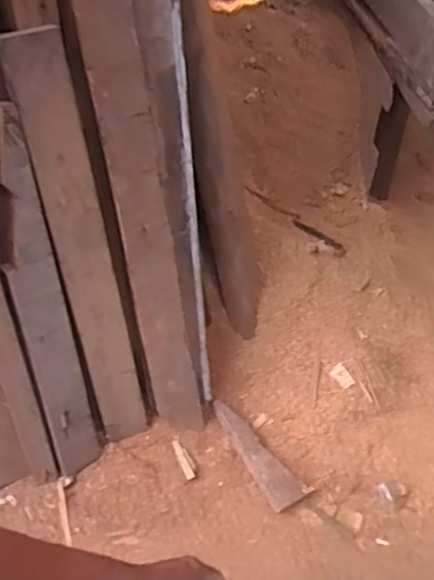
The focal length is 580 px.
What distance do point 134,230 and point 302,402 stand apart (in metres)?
0.685

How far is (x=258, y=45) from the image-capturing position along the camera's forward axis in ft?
6.378

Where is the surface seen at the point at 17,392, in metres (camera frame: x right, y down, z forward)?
(-0.423, 0.216, 1.181)

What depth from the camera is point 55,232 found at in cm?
111.5

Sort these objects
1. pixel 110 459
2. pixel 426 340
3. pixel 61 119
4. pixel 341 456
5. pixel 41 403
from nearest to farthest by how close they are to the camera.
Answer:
pixel 61 119, pixel 41 403, pixel 110 459, pixel 341 456, pixel 426 340

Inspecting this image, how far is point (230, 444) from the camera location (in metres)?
1.450

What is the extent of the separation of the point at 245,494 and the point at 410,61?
1143 millimetres

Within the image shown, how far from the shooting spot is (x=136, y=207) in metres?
1.163

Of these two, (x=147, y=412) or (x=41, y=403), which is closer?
(x=41, y=403)

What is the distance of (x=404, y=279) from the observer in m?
1.784

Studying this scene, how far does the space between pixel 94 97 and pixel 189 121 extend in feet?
0.710

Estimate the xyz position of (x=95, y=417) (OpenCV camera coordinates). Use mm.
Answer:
(-285, 299, 1319)

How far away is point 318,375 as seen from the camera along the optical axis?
1568mm

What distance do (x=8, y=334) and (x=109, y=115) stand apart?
18.41 inches

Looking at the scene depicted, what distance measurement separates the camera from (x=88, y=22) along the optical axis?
0.987 metres

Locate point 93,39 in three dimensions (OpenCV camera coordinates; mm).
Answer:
(-210, -422, 1004)

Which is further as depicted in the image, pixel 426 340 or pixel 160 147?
pixel 426 340

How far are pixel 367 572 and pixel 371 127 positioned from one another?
1.195m

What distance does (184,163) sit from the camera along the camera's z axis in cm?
121.5

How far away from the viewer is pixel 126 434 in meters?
1.380

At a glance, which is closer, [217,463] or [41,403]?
[41,403]

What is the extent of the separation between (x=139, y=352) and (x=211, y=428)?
29.4cm

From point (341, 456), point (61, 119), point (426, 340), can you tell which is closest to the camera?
point (61, 119)
